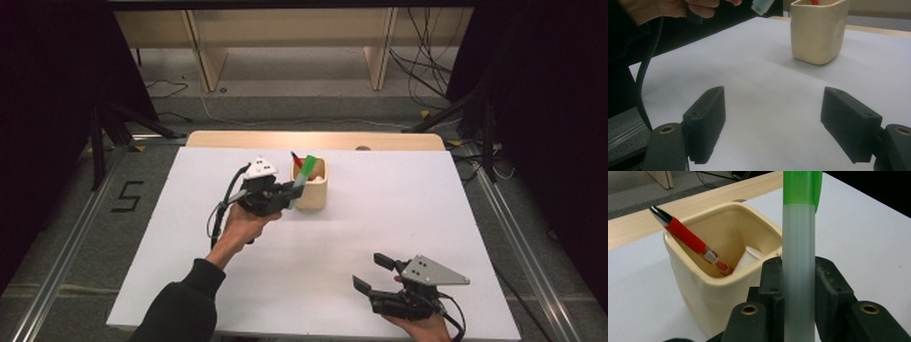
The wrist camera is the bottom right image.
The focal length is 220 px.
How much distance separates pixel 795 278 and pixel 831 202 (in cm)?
41.2

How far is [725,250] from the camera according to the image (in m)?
0.245

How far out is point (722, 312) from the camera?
0.174 m

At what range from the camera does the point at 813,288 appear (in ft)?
0.267

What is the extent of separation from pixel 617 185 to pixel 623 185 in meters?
0.041

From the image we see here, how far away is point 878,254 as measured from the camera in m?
0.346

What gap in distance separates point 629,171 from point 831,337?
2.313 meters

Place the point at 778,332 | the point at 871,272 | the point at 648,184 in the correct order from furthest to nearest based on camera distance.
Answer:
the point at 648,184
the point at 871,272
the point at 778,332

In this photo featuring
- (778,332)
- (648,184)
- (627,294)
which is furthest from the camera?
(648,184)

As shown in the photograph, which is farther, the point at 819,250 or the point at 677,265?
the point at 819,250

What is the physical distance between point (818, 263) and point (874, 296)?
0.250m

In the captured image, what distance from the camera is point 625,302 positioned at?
0.261 meters

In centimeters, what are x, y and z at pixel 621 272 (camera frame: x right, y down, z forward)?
(-17.4, 2.0, 29.1)

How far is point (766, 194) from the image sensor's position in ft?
1.487

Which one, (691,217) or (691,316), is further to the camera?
(691,316)

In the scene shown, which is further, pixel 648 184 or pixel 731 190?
pixel 648 184

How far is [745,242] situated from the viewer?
243mm

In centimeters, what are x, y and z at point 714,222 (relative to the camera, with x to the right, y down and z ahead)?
(-4.3, -3.2, 21.5)

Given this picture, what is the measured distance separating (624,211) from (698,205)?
4.511 ft

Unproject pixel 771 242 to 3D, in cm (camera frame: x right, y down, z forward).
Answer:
(1.2, -1.3, 20.7)

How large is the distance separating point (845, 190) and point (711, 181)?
1.622 m

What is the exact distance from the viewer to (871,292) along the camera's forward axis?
0.954ft

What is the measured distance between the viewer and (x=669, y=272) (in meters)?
0.295
